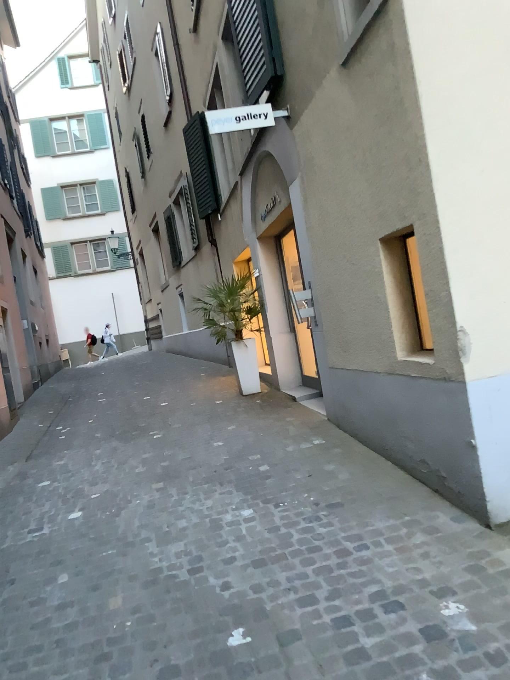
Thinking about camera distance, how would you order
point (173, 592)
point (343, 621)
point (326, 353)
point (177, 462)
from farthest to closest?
point (326, 353), point (177, 462), point (173, 592), point (343, 621)

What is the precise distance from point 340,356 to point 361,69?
2.15 meters

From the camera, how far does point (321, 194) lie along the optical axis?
4285 mm

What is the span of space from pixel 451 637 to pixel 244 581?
0.94 metres

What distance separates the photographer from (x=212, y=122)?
16.0 feet

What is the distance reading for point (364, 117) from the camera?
133 inches

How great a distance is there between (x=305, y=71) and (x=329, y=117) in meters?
0.59

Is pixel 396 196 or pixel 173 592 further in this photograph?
pixel 396 196

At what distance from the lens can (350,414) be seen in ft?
14.9

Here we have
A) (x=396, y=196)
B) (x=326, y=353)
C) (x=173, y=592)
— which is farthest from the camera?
(x=326, y=353)

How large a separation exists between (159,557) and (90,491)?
1.45 metres

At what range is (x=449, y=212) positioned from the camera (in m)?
2.74

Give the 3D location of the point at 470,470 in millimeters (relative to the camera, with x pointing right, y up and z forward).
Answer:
(1062, -676, 2791)

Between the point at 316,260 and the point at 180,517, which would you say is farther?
the point at 316,260

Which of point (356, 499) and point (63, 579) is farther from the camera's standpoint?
point (356, 499)

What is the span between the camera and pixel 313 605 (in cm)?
231

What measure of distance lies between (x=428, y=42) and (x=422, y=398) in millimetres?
1858

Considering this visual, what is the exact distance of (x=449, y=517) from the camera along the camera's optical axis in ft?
9.49

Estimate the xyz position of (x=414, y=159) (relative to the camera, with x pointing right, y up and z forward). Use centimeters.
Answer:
(80, 87, 285)

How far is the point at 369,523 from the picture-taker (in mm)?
2955

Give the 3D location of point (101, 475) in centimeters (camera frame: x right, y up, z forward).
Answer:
(-122, -114, 454)

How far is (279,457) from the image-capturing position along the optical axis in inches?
169

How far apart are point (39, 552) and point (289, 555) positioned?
1510mm
